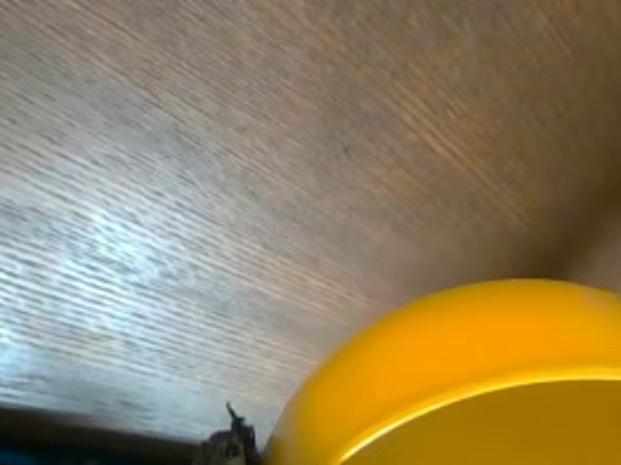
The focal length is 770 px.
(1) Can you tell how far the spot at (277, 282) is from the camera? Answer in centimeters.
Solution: around 26.8 centimeters
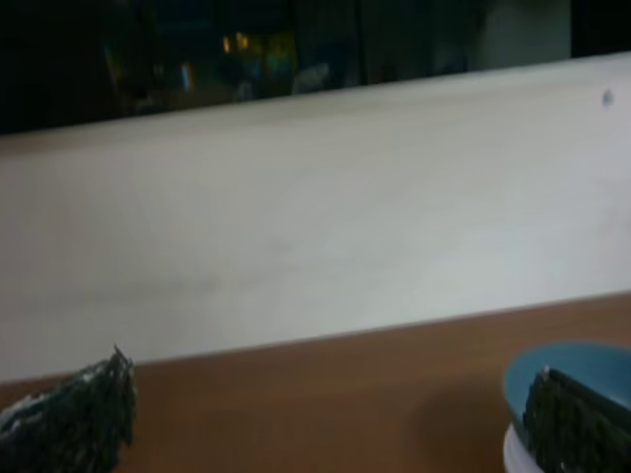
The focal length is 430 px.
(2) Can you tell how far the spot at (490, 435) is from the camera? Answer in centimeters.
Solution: around 46.6 centimeters
